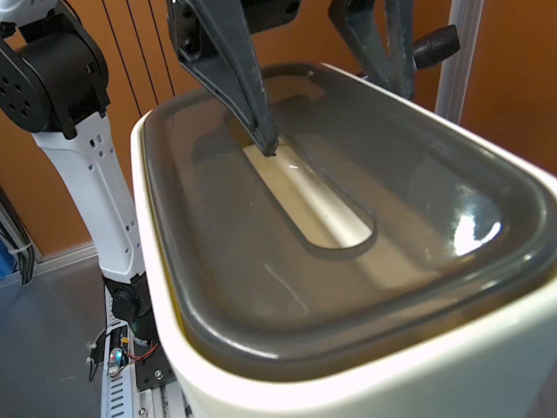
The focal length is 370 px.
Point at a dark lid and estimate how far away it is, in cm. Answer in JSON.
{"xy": [337, 249], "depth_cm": 10.8}
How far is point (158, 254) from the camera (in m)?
0.11
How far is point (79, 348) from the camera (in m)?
0.60
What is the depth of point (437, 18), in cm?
77.0
